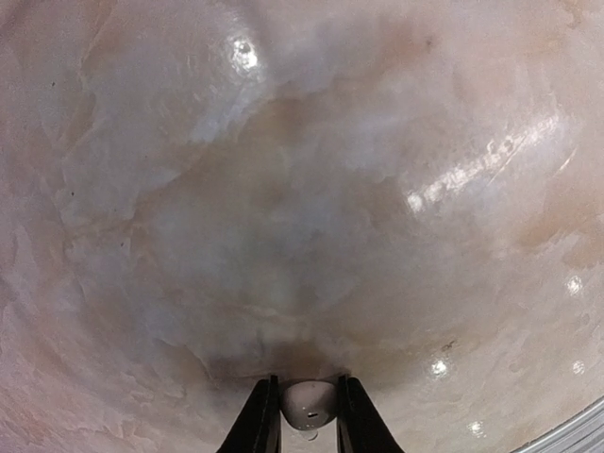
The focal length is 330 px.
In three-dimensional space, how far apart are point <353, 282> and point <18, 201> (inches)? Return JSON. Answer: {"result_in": 3.9}
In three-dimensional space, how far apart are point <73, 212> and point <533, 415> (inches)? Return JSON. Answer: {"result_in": 7.5}
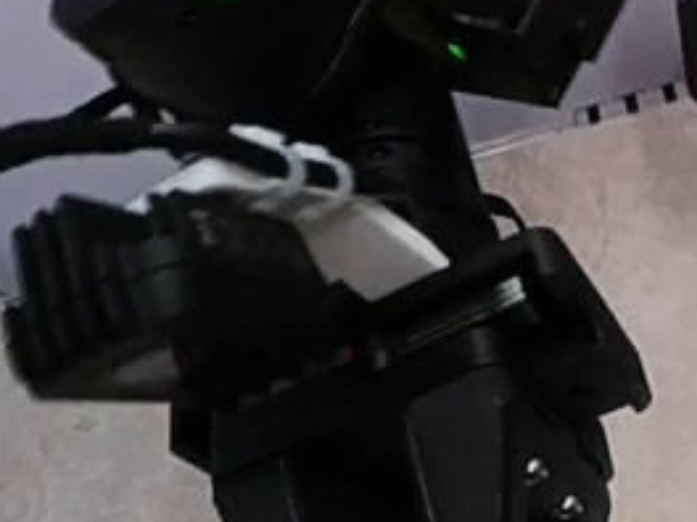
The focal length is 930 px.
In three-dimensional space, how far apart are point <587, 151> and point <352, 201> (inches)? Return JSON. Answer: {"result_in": 18.9}
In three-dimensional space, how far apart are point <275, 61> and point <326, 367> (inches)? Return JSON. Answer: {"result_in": 3.0}
